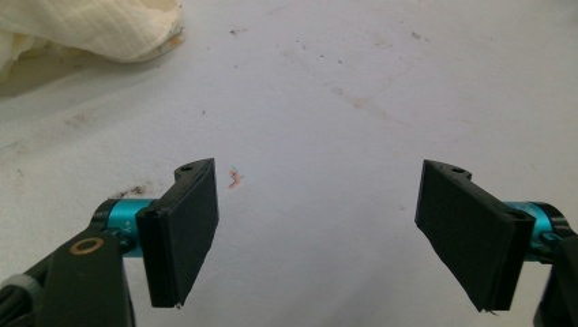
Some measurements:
Say how far the cloth seen at (89, 30) is from pixel (461, 240).
Approx. 8.3 inches.
How far does the cloth seen at (89, 30) lie from the point of view of this shot?
Approx. 6.7 inches.
From where this photo was taken, how far away is pixel (473, 160)?
Approx. 6.7 inches.
Do you think pixel (491, 64) or pixel (281, 132) is closer to the camera?
Pixel (281, 132).
Less than 13 inches from the camera: is that where pixel (89, 70) is? Answer yes or no.
Yes.
Estimate depth: pixel (505, 127).
Approx. 7.3 inches.
